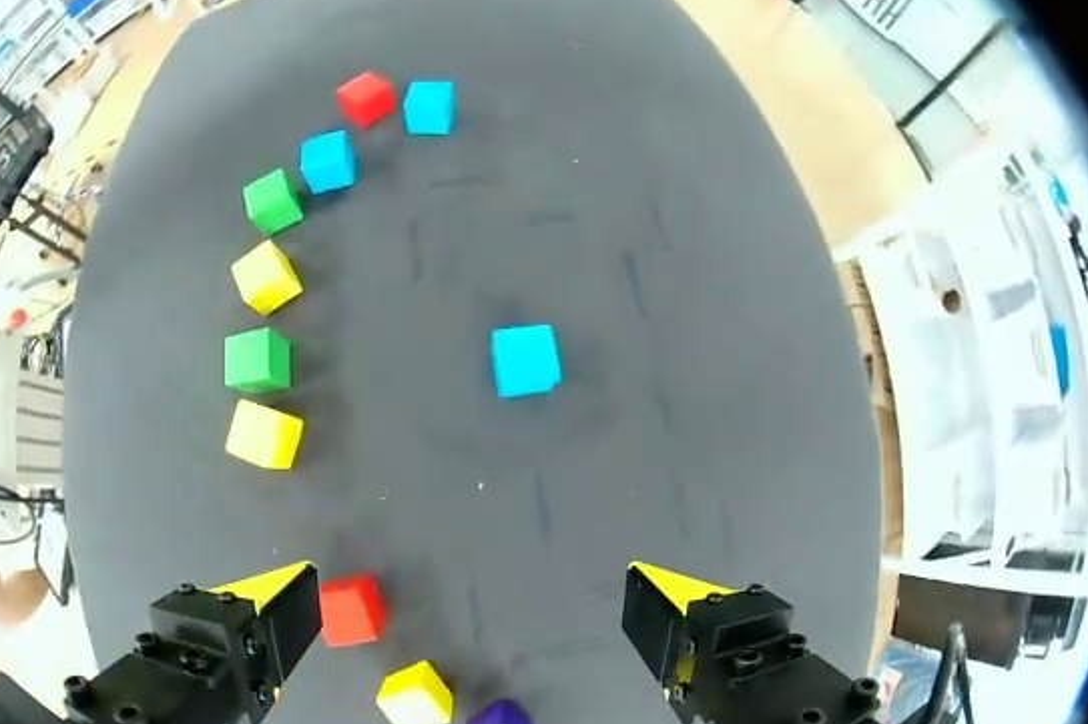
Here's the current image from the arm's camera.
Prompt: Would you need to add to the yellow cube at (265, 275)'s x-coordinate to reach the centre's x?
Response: yes

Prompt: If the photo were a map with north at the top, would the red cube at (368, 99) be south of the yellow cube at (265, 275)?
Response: no

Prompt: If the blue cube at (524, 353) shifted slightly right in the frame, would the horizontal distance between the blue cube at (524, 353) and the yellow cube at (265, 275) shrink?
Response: no

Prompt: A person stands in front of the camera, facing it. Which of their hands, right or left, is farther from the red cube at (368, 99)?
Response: left

